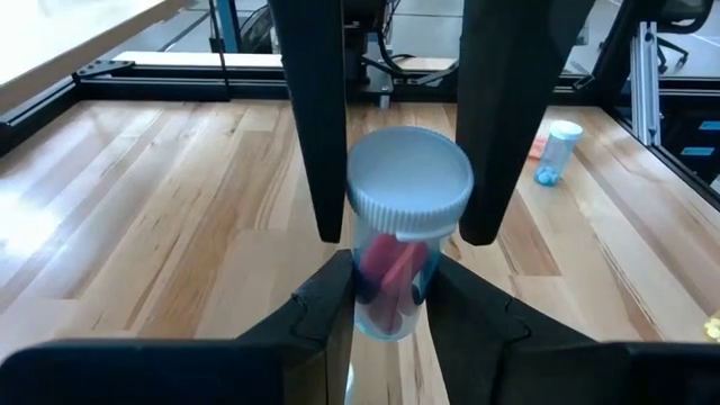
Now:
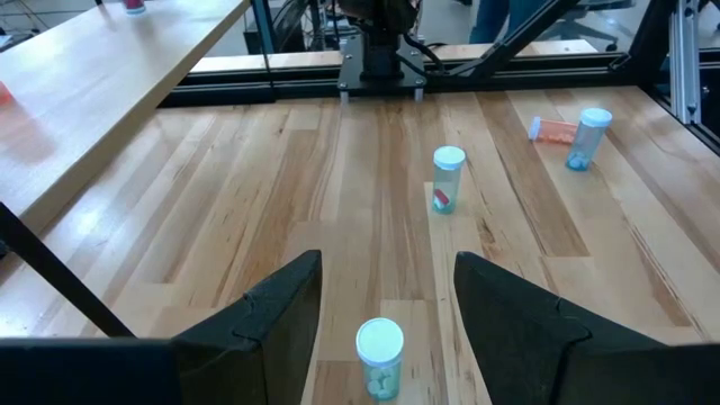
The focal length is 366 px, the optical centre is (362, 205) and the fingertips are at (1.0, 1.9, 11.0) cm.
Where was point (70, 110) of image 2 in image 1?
out of view
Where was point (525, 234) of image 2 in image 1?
[494, 251]
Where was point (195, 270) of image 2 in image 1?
[109, 283]
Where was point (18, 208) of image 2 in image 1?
out of view
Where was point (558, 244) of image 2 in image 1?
[528, 262]
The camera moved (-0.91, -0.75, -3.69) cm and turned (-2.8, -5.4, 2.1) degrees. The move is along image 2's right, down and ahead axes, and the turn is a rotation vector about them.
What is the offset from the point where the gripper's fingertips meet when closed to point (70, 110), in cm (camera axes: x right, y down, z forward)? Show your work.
Same point in image 1: out of view, so can't triangulate
Depth ≈ 24.0 cm
Right of the camera ≈ -19.4 cm
Down from the camera ≈ -6.3 cm
Offset = (right, down, depth) - fingertips = (-19.4, -6.3, 24.0) - (1.0, 1.9, 11.0) = (-20.4, -8.2, 13.0) cm
Between the fingers? no
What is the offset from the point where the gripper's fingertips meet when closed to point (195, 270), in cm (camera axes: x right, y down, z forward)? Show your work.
Same point in image 1: (109, 283)
Lens distortion: small
Corrected for the turn = (109, 283) rotated by (2.8, 5.4, -2.1) degrees = (161, 269)
Disparity in x = 161 - 195 = -34 px
Pixels from centre = 161 - 362 = -201 px
Depth = (focal length × move right - pixels from centre × move ahead) / disparity = (366 × (-0.91) - (-201) × (-3.69)) / (-34) = (-333.06 - 741.69) / (-34) = -1074.75 / (-34) = 31.6 cm
Right of the camera = (x - centre x) × depth / focal length = (195 - 362) × 31.6 / 366 = -14.4 cm
Down from the camera = (y - centre y) × depth / focal length = (270 - 205) × 31.6 / 366 = 5.6 cm
Offset = (right, down, depth) - fingertips = (-14.4, 5.6, 31.6) - (1.0, 1.9, 11.0) = (-15.4, 3.7, 20.6) cm
Between the fingers? no
